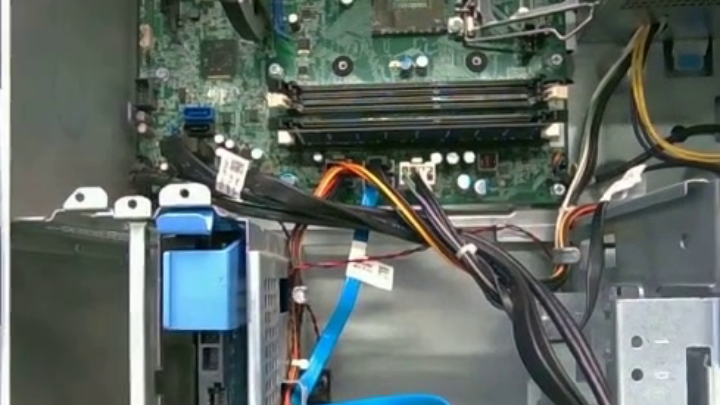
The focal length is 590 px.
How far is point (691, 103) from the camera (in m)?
0.328
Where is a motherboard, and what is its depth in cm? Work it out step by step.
Location: (395, 43)
Edge pixels: (140, 59), (569, 59)
Span in pixels = 569 - 140 = 429 px
True span: about 24.5 cm
Distance from the camera = focal length * true span / span in pixels = 590 * 24.5 / 429 = 33.7 cm
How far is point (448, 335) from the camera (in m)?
0.345
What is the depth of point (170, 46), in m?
0.339
